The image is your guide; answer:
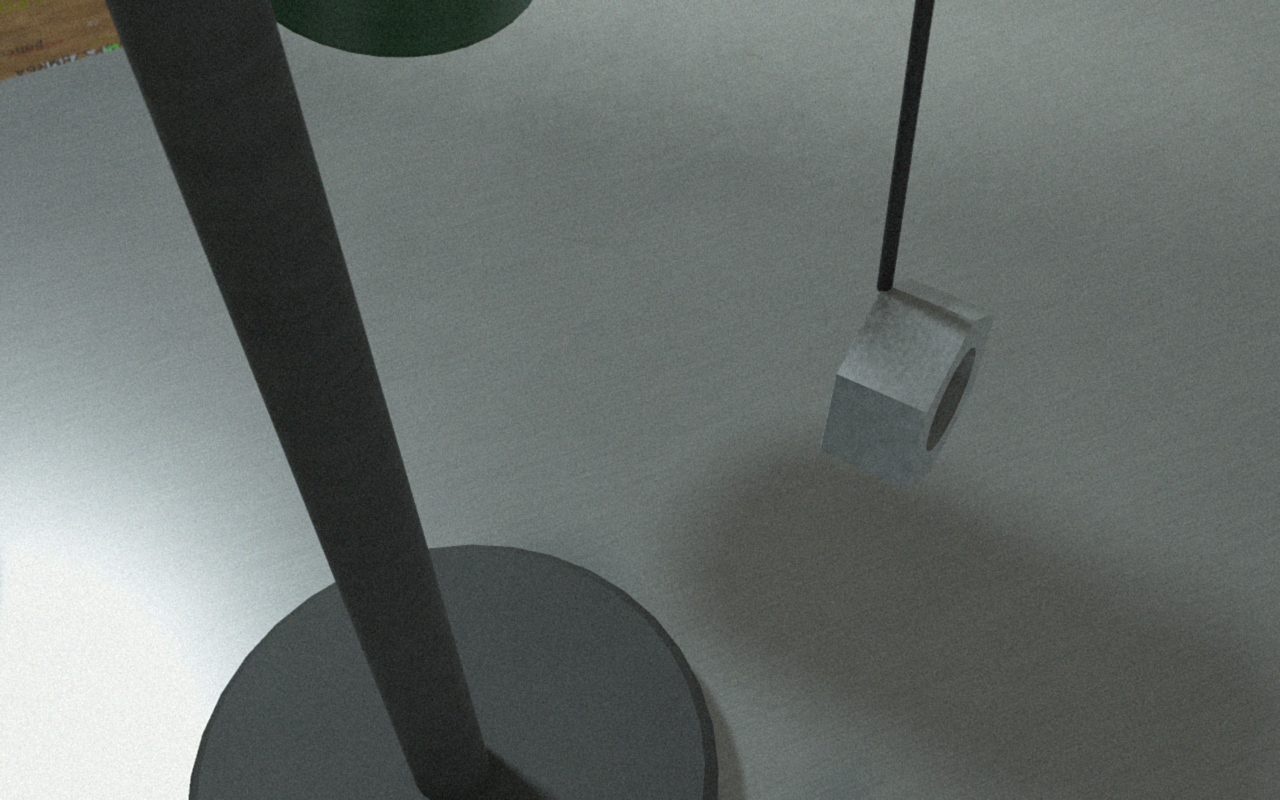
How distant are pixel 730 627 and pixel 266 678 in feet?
0.36

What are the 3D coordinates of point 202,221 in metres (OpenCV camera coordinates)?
(-0.053, -0.022, 0.184)

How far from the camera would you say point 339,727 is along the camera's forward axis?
340 mm

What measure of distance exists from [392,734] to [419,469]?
0.269ft

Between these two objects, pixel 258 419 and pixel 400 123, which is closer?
pixel 258 419

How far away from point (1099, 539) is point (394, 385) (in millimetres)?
189

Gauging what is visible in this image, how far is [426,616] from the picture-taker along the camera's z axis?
267 millimetres

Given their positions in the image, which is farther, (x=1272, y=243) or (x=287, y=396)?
(x=1272, y=243)

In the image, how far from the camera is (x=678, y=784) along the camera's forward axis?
32.9cm

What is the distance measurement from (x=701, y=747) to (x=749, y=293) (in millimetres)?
145

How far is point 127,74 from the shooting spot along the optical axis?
0.49m

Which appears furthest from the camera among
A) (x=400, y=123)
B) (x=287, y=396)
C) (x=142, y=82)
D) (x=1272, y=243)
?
(x=400, y=123)

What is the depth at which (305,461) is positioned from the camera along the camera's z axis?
22.3 centimetres

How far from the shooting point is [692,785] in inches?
12.93

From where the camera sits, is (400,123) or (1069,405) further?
(400,123)

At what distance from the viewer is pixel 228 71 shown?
0.539 feet

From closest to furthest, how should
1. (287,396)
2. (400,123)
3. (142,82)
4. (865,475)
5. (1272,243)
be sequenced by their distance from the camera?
(142,82)
(287,396)
(865,475)
(1272,243)
(400,123)

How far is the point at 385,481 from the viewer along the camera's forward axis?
0.764 ft

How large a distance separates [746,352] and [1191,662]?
5.47 inches

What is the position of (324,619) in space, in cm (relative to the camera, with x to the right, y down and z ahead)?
(-7.4, 5.2, 35.6)

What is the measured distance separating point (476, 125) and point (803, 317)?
12.6cm

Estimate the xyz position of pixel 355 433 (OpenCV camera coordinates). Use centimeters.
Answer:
(-4.1, 0.5, 22.0)

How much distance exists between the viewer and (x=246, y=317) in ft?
0.65
